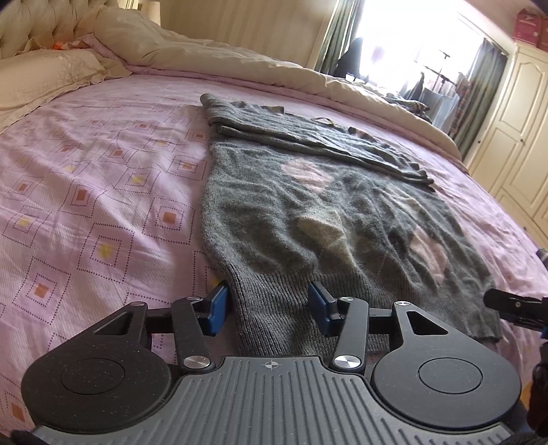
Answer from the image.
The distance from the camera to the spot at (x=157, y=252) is 6.0 inches.
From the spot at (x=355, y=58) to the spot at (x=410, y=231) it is 94.9 inches.
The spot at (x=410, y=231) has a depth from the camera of 10.2 inches.
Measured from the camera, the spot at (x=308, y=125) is 17.4 inches away.
